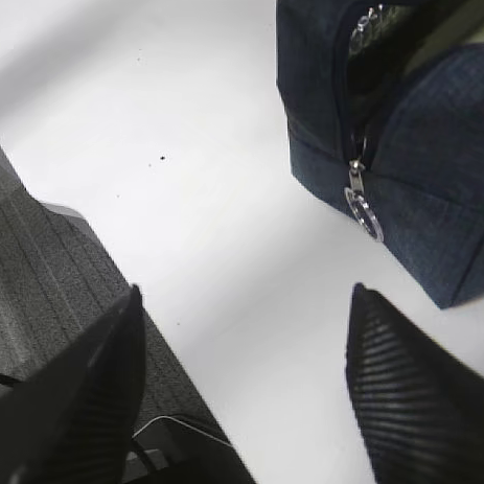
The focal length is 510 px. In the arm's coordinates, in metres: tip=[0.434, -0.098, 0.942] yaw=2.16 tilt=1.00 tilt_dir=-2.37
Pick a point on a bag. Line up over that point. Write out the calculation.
Bag: at (443, 143)
Where the gripper would land: (333, 430)
Error right in the picture ≈ 0.063 m
Error up in the picture ≈ 0.075 m
Picture right, in the arm's axes = (cos(yaw), sin(yaw)) = (cos(2.16), sin(2.16)) = (-0.556, 0.831)
Picture up, in the arm's axes = (-sin(yaw), cos(yaw)) = (-0.831, -0.556)
Move = error right * picture right + error up * picture up = 0.063 * (-0.556, 0.831) + 0.075 * (-0.831, -0.556) = (-0.097, 0.011) m
New position = tip + move = (0.434, -0.098) + (-0.097, 0.011) = (0.337, -0.087) m
Length of the move = sqrt((-0.097)^2 + 0.011^2) = 0.098 m
Lined up already (within 0.02 m)? 0.098 >= 0.02, so no
